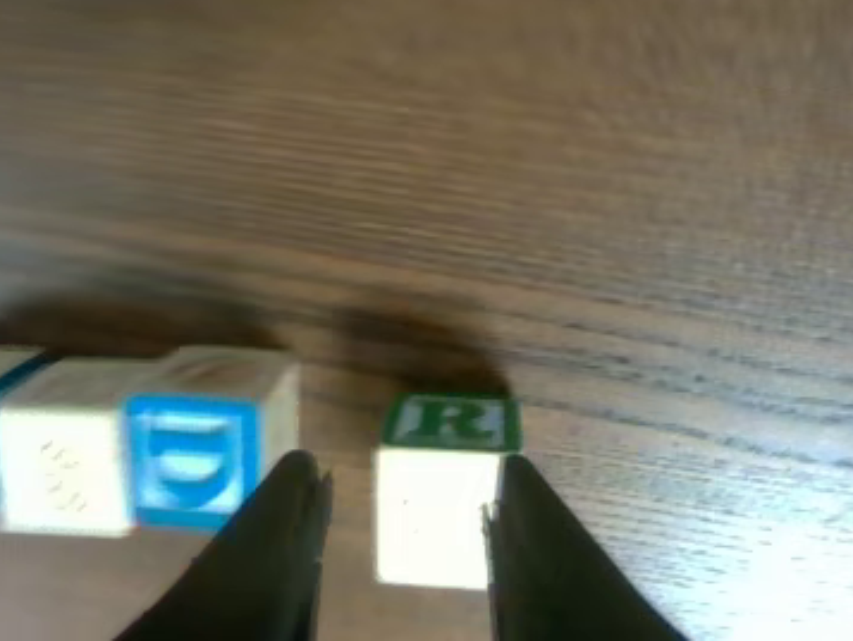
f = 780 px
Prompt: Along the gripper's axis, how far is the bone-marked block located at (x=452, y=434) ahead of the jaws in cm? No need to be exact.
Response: 6 cm

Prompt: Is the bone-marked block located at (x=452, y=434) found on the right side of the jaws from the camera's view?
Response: yes

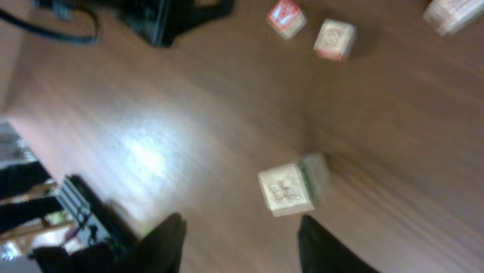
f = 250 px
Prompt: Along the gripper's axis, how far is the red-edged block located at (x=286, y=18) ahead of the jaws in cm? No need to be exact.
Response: 26 cm

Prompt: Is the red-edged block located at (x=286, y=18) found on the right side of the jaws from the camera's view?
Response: yes

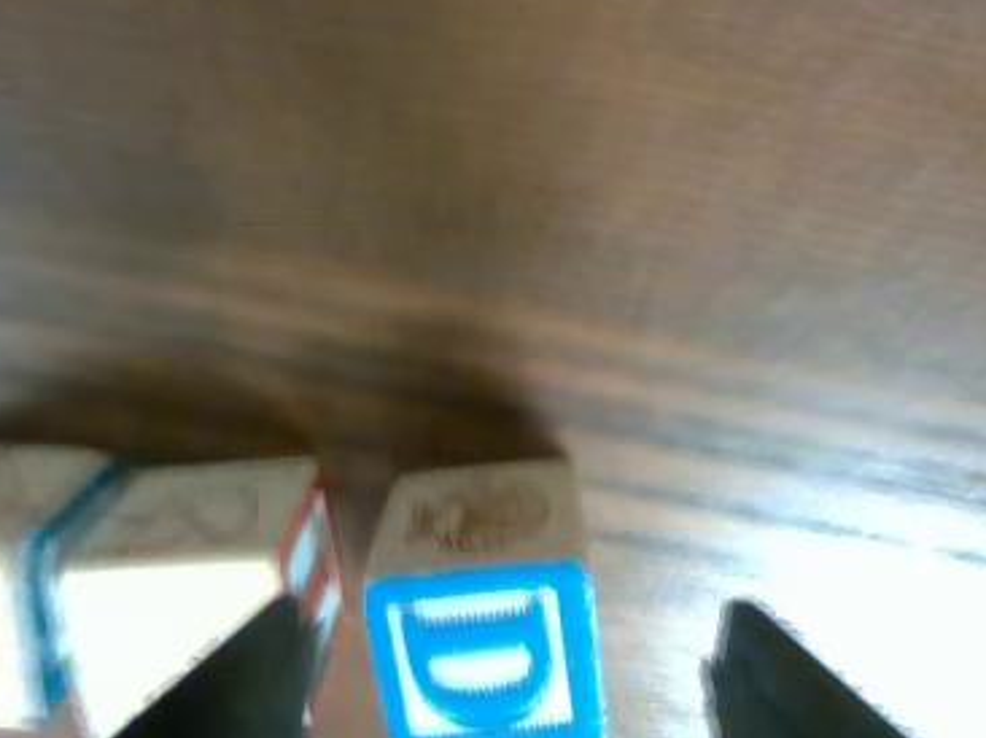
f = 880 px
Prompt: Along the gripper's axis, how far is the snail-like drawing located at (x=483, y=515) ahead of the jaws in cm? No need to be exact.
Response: 3 cm

